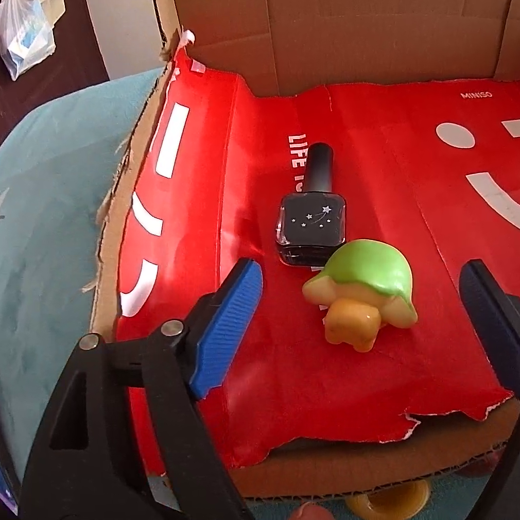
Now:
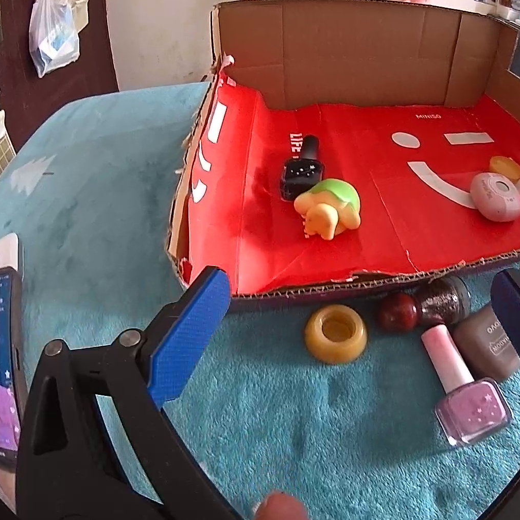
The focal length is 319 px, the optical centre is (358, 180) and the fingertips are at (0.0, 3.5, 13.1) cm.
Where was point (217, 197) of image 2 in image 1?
[175, 283]
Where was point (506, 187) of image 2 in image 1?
out of view
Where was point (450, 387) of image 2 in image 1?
out of view
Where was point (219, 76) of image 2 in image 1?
[174, 64]
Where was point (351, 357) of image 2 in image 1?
out of view
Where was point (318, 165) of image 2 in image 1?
[335, 201]
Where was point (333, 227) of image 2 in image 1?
[373, 338]
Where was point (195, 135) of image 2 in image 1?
[123, 181]
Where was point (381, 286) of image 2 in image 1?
[461, 448]
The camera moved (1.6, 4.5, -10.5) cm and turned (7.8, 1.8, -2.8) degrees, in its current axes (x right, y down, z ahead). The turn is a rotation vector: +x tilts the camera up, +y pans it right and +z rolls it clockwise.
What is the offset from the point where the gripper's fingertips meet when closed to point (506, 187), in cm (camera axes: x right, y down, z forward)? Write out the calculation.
In image 1: out of view, so can't triangulate
Depth by eye ≈ 26.0 cm
Right of the camera ≈ 13.1 cm
Down from the camera ≈ 0.6 cm
From the fingertips = (right, down, depth) − fingertips = (13.1, 0.6, 26.0) − (0.0, 3.5, 13.1) = (13.1, -2.9, 12.9) cm
Between the fingers? no
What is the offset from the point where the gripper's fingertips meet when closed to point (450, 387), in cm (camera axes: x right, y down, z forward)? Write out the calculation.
In image 1: out of view, so can't triangulate
Depth by eye ≈ 14.2 cm
Right of the camera ≈ 5.0 cm
Down from the camera ≈ 11.4 cm
From the fingertips = (right, down, depth) − fingertips = (5.0, 11.4, 14.2) − (0.0, 3.5, 13.1) = (5.0, 7.9, 1.1) cm
Between the fingers? no
